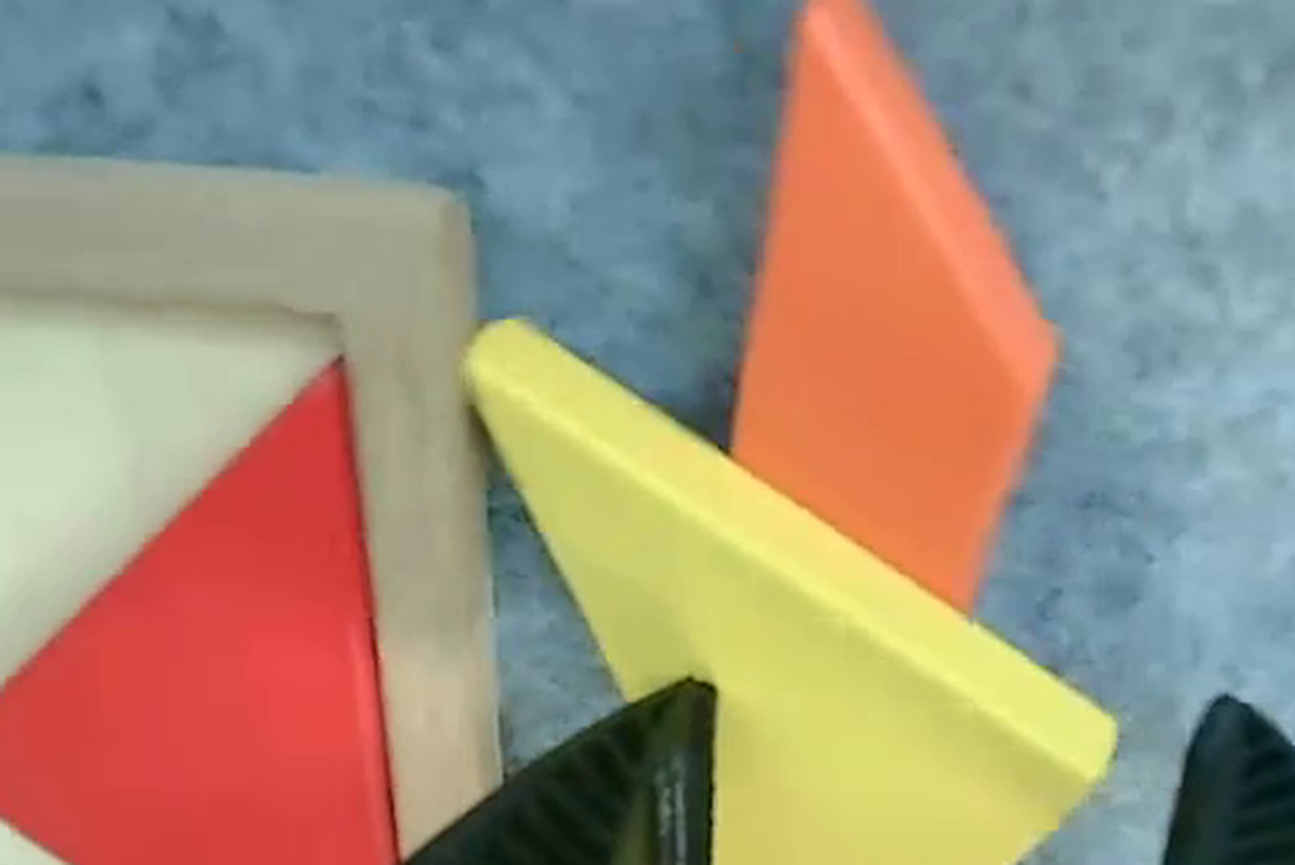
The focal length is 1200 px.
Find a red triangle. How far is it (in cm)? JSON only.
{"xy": [190, 741], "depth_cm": 12.4}
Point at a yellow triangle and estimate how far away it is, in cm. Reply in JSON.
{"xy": [900, 754], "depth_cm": 11.2}
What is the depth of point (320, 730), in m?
0.123
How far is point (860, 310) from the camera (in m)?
0.100
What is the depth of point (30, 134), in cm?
10.6
